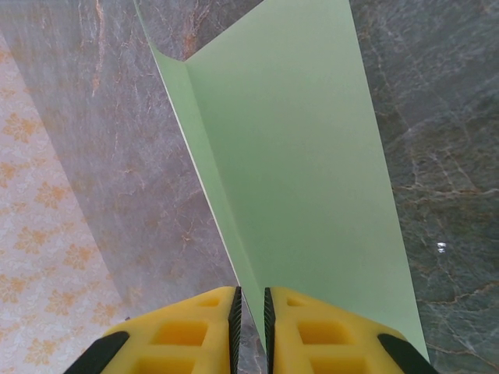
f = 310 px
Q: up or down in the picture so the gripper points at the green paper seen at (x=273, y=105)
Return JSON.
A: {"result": "up"}
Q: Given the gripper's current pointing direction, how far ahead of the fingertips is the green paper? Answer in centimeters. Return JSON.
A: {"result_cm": 5.7}
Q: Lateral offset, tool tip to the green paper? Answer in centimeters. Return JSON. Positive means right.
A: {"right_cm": 0.8}
